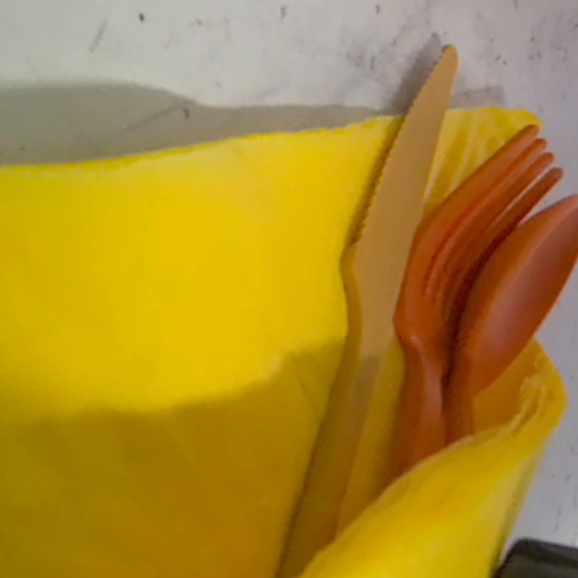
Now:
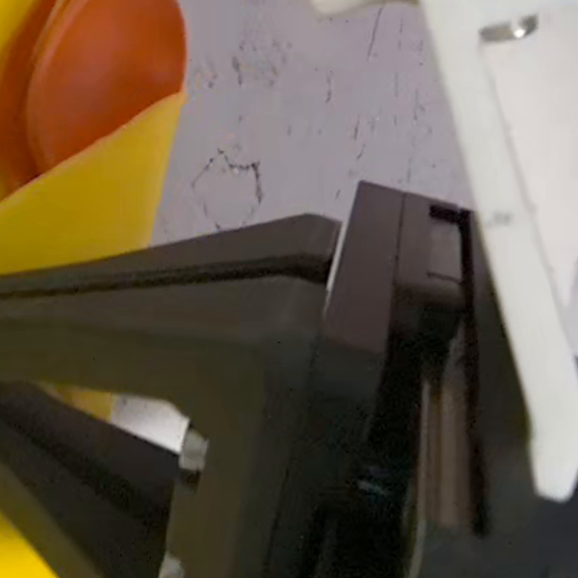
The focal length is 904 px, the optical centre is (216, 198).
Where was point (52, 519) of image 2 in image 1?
moved
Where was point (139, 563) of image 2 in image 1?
moved
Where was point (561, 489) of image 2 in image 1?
out of view
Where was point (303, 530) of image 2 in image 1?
moved
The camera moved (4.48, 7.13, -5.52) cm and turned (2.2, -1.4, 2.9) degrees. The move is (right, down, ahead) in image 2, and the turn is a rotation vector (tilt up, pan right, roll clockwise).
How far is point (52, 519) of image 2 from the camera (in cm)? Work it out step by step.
Match in image 1: it moved, so can't triangulate
Estimated depth ≈ 14.7 cm
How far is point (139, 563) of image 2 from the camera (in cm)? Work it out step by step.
Match in image 1: it moved, so can't triangulate
Estimated depth ≈ 14.6 cm
